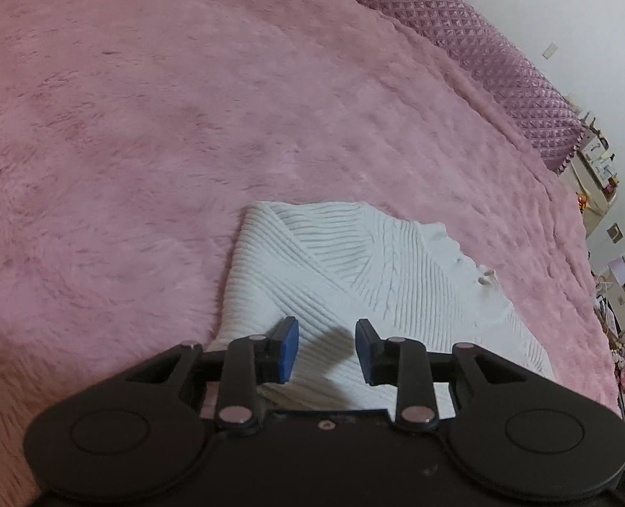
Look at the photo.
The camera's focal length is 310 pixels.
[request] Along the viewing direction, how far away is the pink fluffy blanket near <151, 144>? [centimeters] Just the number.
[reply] 16.8
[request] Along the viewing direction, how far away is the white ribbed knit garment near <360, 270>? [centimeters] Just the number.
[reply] 20.8
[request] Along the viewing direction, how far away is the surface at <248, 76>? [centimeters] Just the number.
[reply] 30.7
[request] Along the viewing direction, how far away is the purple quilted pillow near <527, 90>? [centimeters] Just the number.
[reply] 99.1
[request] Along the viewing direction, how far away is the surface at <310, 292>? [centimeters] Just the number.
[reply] 16.4
